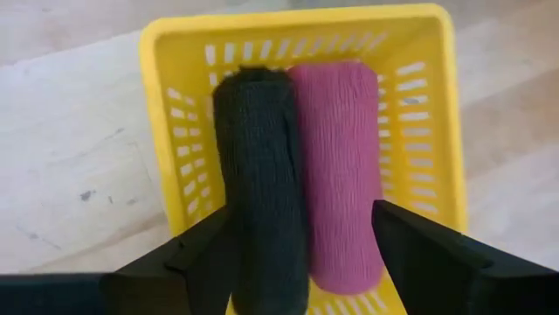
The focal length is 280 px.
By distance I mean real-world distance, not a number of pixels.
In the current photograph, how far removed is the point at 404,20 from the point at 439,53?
2.0 centimetres

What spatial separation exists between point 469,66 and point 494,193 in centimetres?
8.9

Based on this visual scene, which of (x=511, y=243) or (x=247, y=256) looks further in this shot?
(x=511, y=243)

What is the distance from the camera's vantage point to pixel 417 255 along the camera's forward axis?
7.7 cm

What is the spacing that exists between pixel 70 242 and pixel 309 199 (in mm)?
117

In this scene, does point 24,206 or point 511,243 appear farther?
point 511,243

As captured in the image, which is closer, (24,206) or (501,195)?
(24,206)

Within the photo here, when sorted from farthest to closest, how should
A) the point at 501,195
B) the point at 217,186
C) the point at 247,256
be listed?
1. the point at 501,195
2. the point at 217,186
3. the point at 247,256

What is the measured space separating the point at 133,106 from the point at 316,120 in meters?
0.090

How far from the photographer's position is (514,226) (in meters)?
0.201

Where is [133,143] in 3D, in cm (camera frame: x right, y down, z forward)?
(-7.3, -0.9, 13.9)

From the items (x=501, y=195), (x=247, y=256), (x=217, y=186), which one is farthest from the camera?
(x=501, y=195)

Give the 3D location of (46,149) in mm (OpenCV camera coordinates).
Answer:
(-109, -5, 130)

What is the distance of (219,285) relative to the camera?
0.258 ft

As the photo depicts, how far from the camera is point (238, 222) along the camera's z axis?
9.6 centimetres

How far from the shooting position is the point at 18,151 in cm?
12.8

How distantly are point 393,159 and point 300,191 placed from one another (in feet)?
0.192

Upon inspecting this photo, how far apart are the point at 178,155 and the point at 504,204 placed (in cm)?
21.9

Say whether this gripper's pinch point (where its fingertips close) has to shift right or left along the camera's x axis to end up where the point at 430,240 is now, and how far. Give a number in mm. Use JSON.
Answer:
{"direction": "right", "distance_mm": 28}

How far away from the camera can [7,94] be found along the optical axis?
12.5 centimetres

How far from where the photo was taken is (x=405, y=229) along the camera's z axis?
0.083m

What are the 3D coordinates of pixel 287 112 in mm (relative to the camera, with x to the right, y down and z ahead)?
(2, -19, 113)

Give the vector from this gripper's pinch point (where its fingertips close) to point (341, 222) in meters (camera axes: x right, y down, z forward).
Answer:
(0.015, 0.007, 0.011)

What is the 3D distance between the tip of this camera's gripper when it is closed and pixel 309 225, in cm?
2.0

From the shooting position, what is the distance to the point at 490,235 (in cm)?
19.6

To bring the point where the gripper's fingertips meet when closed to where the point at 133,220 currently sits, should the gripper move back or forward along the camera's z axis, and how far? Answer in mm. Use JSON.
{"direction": "forward", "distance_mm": 32}

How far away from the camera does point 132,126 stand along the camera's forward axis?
0.138 meters
